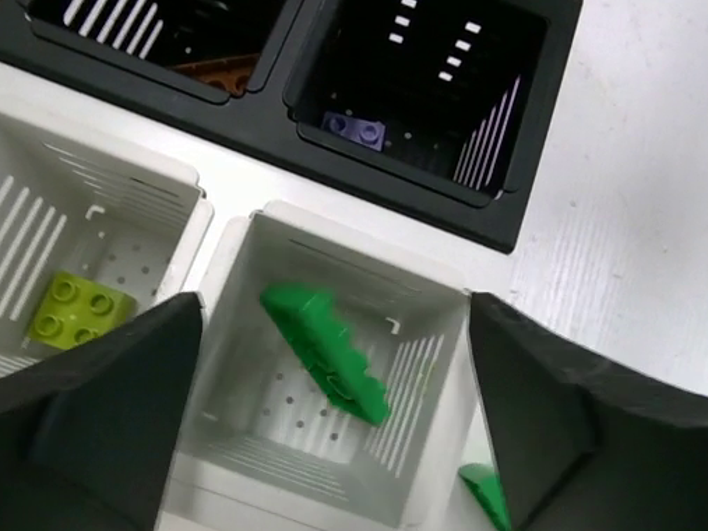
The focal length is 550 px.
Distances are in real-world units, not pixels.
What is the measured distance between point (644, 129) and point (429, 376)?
0.843ft

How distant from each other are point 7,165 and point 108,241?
81 mm

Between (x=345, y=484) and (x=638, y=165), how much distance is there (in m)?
0.27

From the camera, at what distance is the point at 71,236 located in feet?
0.85

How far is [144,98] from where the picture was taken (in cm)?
17.4

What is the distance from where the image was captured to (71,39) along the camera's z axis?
17.3cm

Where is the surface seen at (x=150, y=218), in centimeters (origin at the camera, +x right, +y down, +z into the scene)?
(-9.2, -2.1, 24.5)

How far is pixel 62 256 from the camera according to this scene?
0.834 ft

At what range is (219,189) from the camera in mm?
172

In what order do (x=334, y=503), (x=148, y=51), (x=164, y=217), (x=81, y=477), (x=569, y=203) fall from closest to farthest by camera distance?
1. (x=81, y=477)
2. (x=334, y=503)
3. (x=164, y=217)
4. (x=148, y=51)
5. (x=569, y=203)

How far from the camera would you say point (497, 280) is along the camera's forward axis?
179 millimetres

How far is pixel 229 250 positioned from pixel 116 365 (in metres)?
0.07

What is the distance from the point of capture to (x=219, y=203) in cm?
17.1

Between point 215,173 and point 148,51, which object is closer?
point 215,173

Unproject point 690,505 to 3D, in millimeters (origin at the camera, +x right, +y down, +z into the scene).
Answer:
(35, 25, 57)

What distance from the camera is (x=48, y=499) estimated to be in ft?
0.26

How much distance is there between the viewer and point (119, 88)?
6.84 inches

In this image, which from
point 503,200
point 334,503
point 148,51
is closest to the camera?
point 334,503

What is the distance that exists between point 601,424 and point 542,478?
0.03 m

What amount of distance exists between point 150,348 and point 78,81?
0.11 meters

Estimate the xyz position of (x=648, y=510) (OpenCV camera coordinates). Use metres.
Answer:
(0.034, 0.028, 0.063)

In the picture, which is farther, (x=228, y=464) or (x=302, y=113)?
(x=302, y=113)

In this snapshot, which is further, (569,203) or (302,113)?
(569,203)
